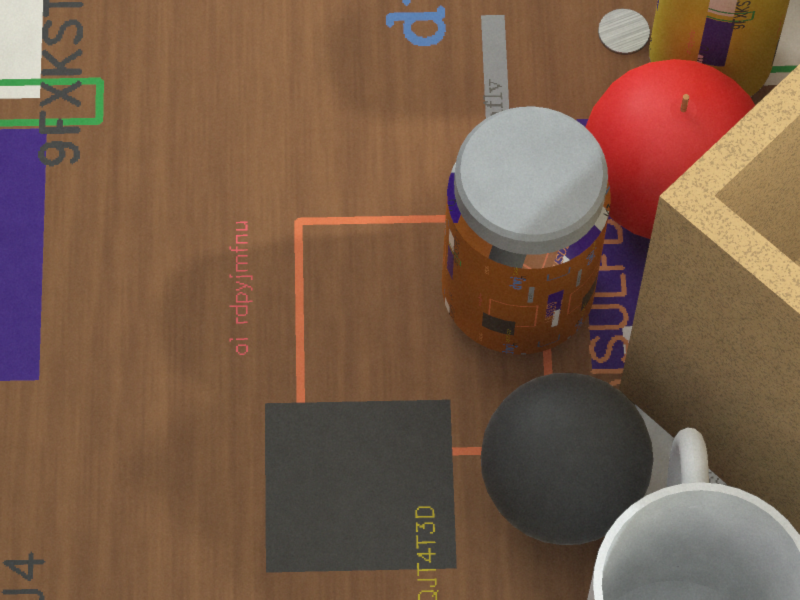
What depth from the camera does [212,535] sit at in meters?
1.095

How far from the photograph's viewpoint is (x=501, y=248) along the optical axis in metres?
1.047

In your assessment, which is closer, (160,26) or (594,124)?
(594,124)

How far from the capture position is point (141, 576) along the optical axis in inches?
42.81

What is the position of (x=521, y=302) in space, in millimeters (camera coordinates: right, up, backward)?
(47, -1, -1079)

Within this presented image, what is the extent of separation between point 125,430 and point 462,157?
183mm

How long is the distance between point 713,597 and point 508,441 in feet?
0.350

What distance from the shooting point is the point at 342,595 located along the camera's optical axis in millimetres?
1085

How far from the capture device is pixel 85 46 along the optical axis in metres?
1.190

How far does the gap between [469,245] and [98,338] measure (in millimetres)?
171

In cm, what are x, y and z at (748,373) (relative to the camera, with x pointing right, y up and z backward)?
(12.8, -2.7, -101.7)

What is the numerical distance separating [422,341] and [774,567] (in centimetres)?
18.7

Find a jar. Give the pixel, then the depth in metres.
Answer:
[524, 230], 1.037 metres

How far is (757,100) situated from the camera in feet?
3.880

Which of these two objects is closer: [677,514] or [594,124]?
[677,514]

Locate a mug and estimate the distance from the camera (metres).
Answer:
[698, 541], 1.044 metres

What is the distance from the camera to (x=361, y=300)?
1140 millimetres

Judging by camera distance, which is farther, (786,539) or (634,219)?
(634,219)

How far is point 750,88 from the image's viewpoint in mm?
1170
